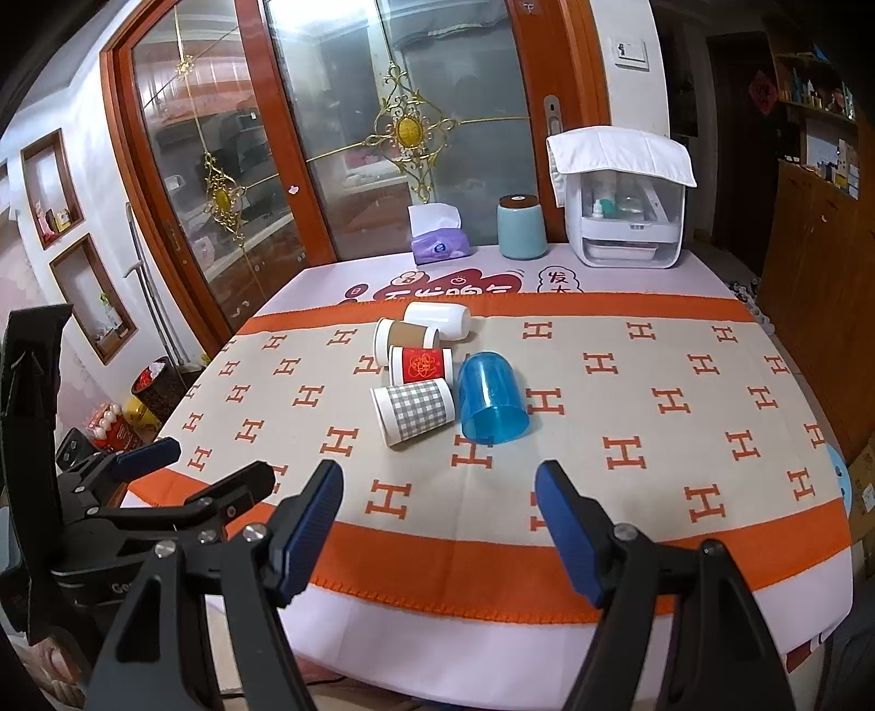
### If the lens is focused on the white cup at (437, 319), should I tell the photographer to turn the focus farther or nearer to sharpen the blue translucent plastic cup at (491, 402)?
nearer

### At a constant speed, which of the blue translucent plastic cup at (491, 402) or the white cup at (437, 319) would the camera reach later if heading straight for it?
the white cup

